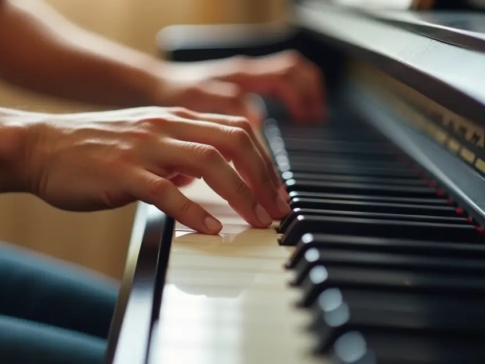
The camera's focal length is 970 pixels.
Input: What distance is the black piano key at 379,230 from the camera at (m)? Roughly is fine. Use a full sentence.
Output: From the lens, the black piano key at 379,230 is about 0.45 meters away.
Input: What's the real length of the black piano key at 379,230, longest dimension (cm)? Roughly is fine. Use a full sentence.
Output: Based on the photo, the length of the black piano key at 379,230 is estimated at 9 centimeters.
